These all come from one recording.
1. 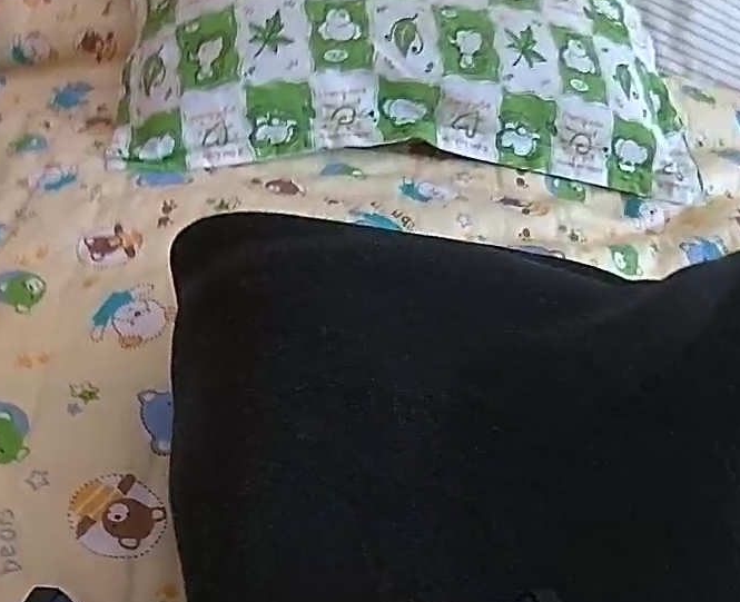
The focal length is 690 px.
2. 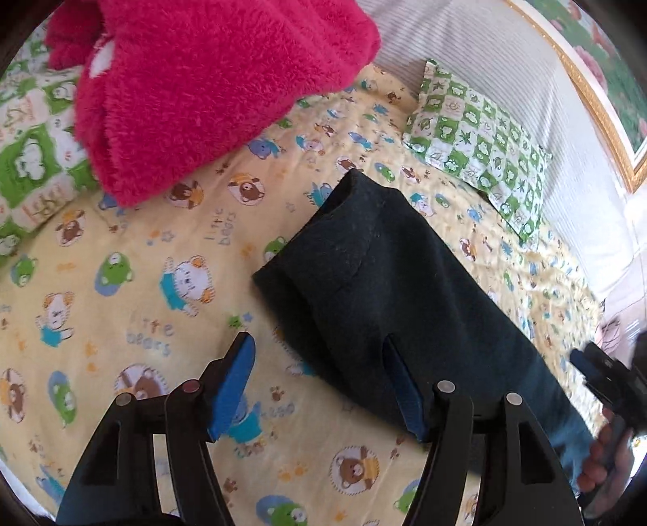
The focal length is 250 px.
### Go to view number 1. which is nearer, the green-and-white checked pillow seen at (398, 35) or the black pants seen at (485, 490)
The black pants

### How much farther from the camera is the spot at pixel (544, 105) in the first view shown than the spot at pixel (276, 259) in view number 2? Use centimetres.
24.3 cm

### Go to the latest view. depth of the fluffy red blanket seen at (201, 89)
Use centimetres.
8.6 cm

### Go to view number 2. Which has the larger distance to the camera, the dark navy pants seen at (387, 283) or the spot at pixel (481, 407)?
The dark navy pants seen at (387, 283)

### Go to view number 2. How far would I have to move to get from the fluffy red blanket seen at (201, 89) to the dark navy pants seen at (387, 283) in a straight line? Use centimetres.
14.8 cm

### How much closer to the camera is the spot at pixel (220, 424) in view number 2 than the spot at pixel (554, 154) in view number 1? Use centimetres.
33.2 cm

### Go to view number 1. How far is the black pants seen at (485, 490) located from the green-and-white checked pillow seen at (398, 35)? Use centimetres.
29.4 cm

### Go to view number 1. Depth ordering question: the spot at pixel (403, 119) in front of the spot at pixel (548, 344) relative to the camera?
Nope

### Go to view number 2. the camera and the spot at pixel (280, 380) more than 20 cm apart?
Nope

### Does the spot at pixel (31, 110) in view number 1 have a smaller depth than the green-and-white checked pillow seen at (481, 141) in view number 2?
Nope

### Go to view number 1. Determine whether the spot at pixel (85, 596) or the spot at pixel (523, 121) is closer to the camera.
The spot at pixel (85, 596)

